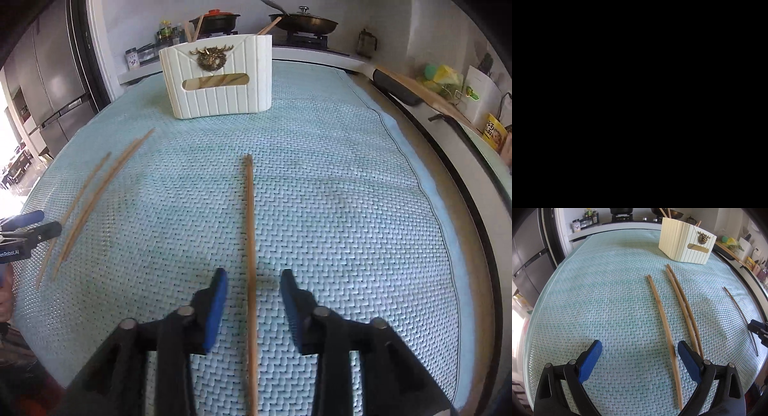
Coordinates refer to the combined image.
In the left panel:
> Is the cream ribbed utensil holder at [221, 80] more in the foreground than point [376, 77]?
Yep.
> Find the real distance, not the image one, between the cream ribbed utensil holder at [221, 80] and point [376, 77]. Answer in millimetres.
513 mm.
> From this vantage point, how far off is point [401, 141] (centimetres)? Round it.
24 cm.
